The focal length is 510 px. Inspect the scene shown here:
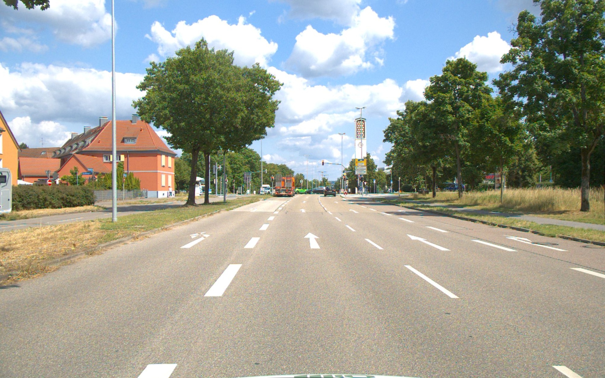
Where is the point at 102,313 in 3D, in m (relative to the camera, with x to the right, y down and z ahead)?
(-2.48, 1.47, 6.17)

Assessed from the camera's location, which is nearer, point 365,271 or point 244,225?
point 365,271

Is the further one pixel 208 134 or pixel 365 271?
pixel 208 134

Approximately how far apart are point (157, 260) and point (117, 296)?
357 cm

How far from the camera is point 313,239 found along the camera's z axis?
50.3 feet

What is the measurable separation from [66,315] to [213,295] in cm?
192

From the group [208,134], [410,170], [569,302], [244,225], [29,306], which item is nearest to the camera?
[29,306]

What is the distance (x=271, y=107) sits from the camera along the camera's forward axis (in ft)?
134

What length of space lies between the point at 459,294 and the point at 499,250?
6.38 meters

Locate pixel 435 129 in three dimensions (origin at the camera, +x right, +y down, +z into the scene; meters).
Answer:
(11.66, -4.91, 46.51)

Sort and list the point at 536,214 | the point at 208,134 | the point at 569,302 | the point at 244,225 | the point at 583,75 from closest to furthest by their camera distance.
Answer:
the point at 569,302 < the point at 244,225 < the point at 583,75 < the point at 536,214 < the point at 208,134

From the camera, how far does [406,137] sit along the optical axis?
5664cm

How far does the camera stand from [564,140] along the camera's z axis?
26.6 meters

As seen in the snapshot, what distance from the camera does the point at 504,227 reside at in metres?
21.5

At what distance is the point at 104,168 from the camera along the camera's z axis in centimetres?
7032

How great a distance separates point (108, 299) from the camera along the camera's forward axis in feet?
22.7

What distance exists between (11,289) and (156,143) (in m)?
67.8

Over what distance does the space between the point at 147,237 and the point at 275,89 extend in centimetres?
2342

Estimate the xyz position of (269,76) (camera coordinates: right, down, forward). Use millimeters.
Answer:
(-2769, -7595, 36862)

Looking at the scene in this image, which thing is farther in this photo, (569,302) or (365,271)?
(365,271)

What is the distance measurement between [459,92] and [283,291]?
136ft

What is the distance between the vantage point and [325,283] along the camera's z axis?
812 centimetres

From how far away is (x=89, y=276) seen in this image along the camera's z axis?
28.4 ft
